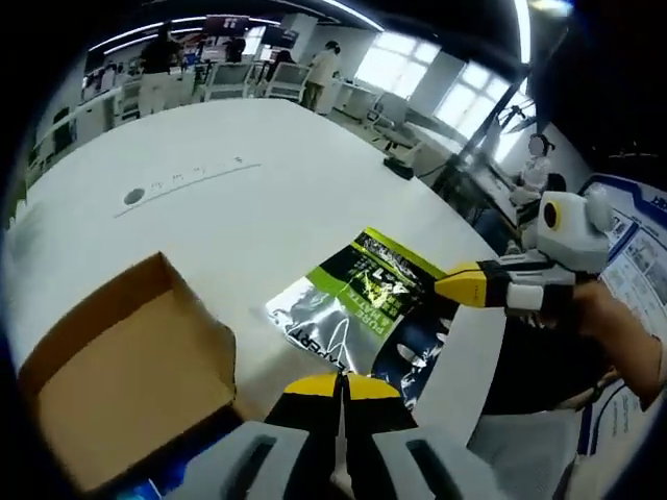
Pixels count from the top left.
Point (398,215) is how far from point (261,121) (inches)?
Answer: 20 inches
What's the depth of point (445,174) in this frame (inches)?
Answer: 30 inches
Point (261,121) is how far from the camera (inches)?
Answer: 20 inches
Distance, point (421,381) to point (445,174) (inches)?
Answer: 34 inches
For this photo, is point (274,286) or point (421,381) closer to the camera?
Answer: point (421,381)
